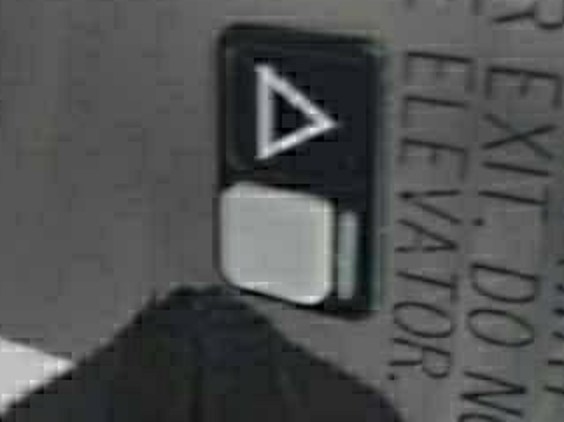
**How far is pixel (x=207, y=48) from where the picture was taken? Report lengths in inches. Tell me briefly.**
It's 8.7 inches away.

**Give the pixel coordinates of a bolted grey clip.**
I can't see the bolted grey clip here.

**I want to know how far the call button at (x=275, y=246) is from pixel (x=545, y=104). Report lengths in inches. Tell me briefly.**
Estimated: 2.5 inches.

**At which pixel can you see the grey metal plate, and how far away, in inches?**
(x=76, y=88), 9.6 inches

